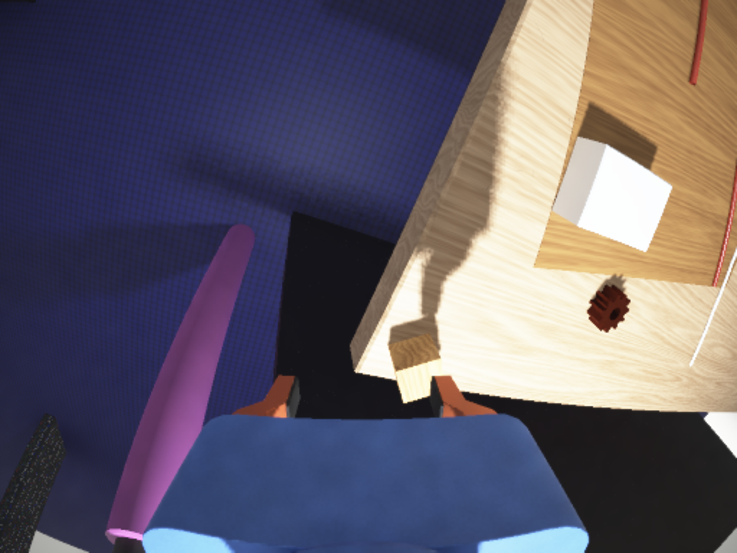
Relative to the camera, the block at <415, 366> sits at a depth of 18 cm.
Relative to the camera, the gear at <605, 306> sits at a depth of 21 cm.
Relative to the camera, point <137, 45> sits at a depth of 75 cm.
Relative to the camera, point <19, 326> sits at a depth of 107 cm.
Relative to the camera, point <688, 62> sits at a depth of 14 cm.
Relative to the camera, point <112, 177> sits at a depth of 91 cm.
